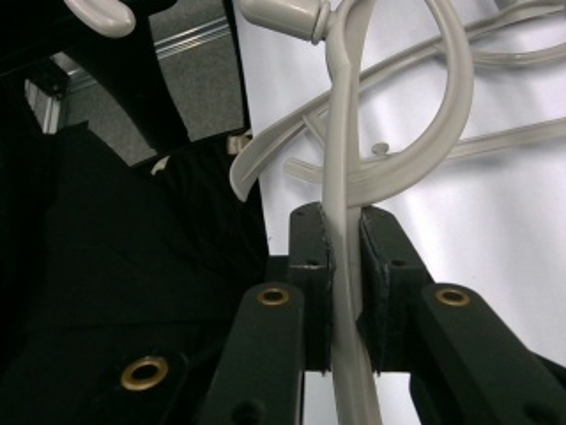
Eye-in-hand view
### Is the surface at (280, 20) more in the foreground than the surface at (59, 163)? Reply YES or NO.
YES

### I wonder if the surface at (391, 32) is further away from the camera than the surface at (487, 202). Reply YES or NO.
YES

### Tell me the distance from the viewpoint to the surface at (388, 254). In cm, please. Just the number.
7.9

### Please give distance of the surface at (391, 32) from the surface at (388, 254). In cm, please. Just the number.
25.6

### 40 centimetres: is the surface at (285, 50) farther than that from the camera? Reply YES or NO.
NO

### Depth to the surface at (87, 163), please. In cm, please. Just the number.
36.0

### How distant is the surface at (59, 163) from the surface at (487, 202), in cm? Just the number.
35.3

